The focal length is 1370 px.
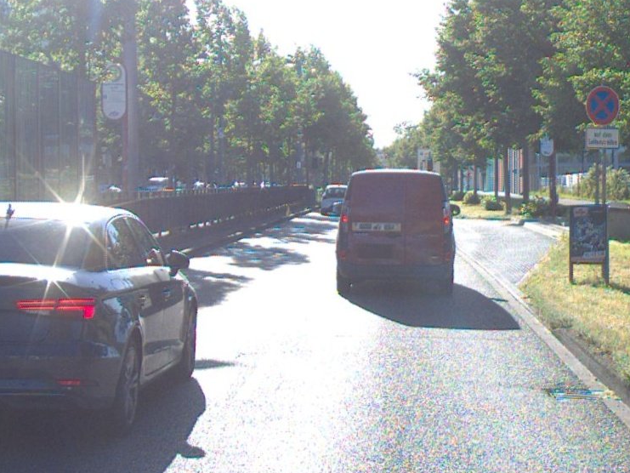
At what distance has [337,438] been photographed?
8.80m

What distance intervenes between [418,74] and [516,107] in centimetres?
2198

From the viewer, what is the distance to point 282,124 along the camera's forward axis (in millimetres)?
65129

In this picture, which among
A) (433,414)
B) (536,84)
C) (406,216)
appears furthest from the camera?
(536,84)

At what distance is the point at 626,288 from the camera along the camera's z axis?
1891 centimetres

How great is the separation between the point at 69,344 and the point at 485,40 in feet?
149

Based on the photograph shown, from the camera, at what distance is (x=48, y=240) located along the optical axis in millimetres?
8141

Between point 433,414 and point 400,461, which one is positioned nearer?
point 400,461

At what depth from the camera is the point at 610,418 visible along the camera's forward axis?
9.68 metres

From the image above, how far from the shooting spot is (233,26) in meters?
43.7

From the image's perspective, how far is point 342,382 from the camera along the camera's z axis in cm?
1117

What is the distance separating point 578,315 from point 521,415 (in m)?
5.29

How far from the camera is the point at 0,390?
24.3 feet

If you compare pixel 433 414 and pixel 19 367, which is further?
pixel 433 414

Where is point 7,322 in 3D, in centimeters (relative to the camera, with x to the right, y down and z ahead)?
(-164, 44, 750)

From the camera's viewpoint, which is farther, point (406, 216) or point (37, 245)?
point (406, 216)

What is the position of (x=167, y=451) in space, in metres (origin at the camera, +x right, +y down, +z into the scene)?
(-0.87, 1.21, 8.27)

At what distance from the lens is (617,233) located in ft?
115

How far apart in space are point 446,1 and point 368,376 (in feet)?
175

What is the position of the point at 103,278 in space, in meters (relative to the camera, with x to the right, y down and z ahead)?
(-1.26, 0.23, 8.29)

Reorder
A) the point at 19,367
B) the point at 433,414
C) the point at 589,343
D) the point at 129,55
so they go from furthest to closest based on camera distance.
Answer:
the point at 129,55 → the point at 589,343 → the point at 433,414 → the point at 19,367

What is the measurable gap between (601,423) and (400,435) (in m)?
1.56

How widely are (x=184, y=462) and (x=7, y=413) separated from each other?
1076mm
